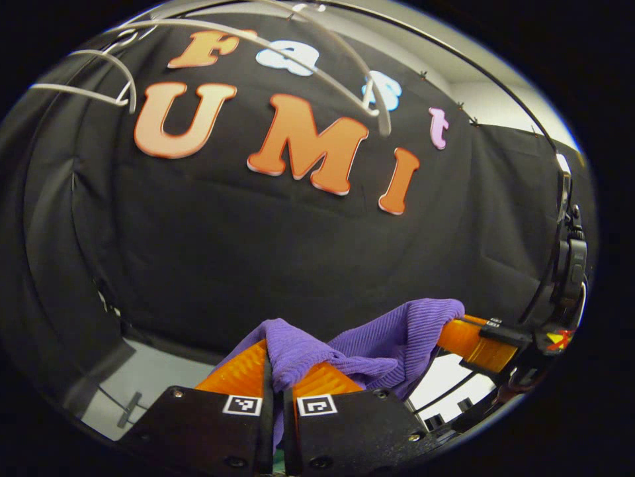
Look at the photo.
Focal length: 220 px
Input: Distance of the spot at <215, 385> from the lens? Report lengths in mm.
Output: About 66 mm
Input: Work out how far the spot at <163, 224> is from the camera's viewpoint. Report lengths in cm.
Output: About 52.8 cm
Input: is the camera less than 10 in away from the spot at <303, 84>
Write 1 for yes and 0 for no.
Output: 0
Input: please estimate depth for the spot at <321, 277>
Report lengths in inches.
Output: About 28.9 in
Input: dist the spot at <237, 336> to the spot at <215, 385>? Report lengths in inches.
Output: About 30.8 in
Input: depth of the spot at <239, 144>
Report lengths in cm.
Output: About 54.2 cm
